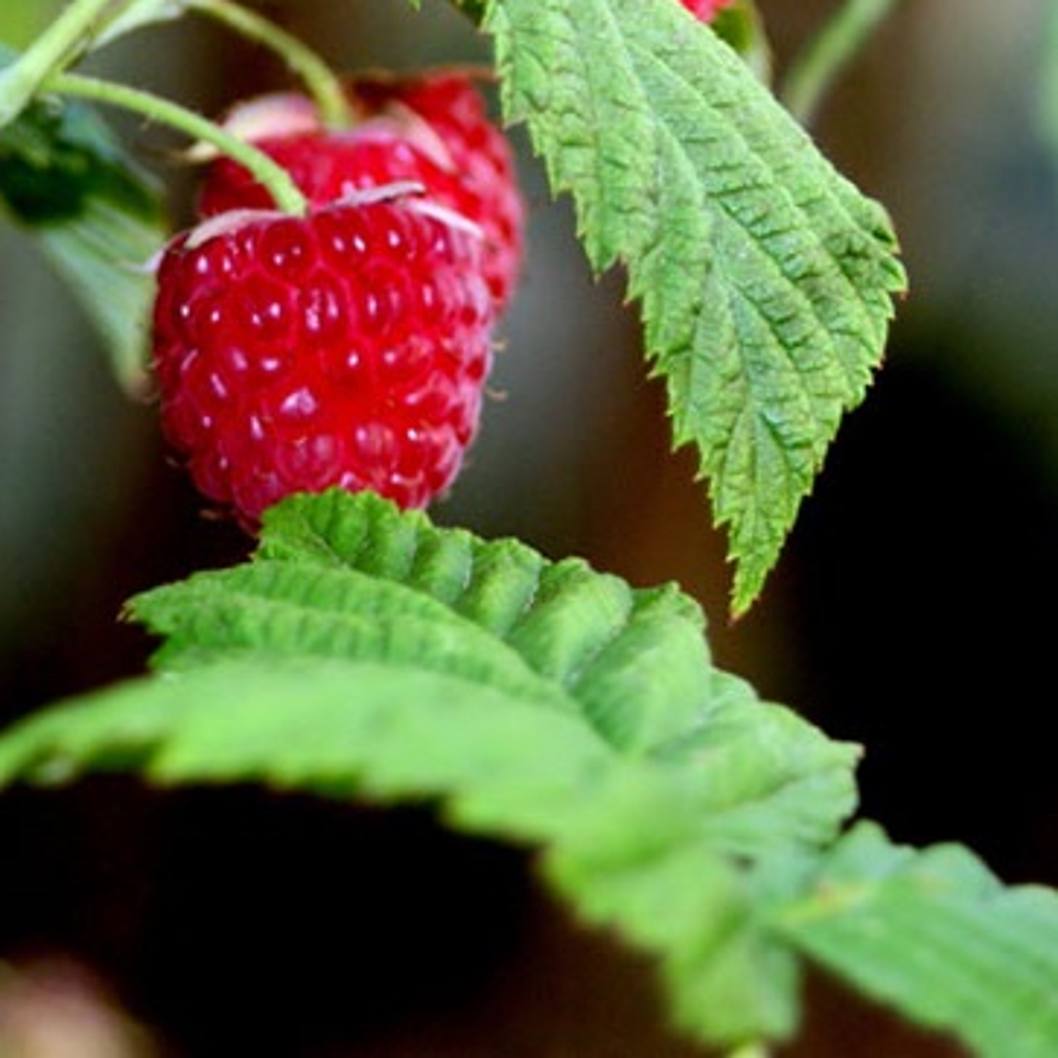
Operator: quick q: the point at [488, 808] under 8 centimetres from the cam?
Robot: no
Operator: distance camera the sunlit leaf at [625, 141]
Give it in centimetres.
Robot: 21.5 centimetres
Operator: how far away is the ripe raspberry at [322, 351] from the camera in this shot
Give it in centimetres.
Robot: 25.1 centimetres
Operator: Camera distance of the point at [706, 211] in centimetres?
Robot: 21.9 centimetres
Operator: The point at [779, 741] — depth in centimetres?
Robot: 20.0 centimetres
Operator: Tell me the distance from the viewpoint to the point at [549, 126]. Give it in centimetres.
Robot: 21.3 centimetres
Operator: how far apart the sunlit leaf at [625, 141] and the ripe raspberry at [322, 351]
Give it in centimetres.
Robot: 4.1 centimetres
Operator: How far would I have to move to get from the point at [488, 808] to the point at [549, 126] in a straight line in centimetres?
Robot: 6.2 centimetres
